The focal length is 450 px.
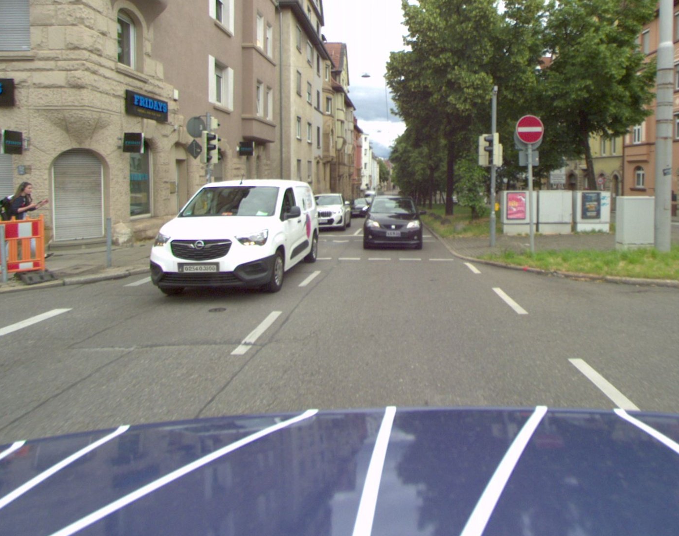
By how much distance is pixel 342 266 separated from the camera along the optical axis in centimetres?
1020

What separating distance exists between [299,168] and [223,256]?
2611 cm

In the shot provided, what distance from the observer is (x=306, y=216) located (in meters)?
9.31

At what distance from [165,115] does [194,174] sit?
2.92 metres

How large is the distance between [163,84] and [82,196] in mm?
4265

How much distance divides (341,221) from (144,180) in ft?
25.2

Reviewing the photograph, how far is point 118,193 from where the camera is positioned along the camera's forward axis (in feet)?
38.6

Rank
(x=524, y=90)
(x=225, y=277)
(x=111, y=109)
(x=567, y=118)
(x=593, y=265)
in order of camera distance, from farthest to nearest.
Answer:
1. (x=567, y=118)
2. (x=524, y=90)
3. (x=111, y=109)
4. (x=593, y=265)
5. (x=225, y=277)

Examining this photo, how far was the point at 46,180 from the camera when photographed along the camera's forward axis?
35.4 feet

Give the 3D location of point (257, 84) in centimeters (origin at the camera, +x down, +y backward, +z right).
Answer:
(-846, -2004, -376)

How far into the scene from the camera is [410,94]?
1690 centimetres

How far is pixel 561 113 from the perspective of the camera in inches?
621

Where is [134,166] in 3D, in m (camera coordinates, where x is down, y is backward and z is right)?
(-2.78, -12.31, -5.39)

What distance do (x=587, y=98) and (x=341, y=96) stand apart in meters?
39.9

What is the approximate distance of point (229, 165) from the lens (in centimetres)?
1900

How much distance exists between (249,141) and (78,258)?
11.6 metres

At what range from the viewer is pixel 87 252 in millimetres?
11425

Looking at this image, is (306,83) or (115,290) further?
(306,83)

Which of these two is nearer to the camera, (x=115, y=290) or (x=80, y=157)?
(x=115, y=290)

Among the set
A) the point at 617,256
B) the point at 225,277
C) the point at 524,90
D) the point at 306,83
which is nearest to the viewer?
the point at 225,277

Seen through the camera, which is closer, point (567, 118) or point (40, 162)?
point (40, 162)

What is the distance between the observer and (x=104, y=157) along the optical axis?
442 inches

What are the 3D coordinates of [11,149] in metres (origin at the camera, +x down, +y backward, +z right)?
(-2.61, -10.17, -6.97)
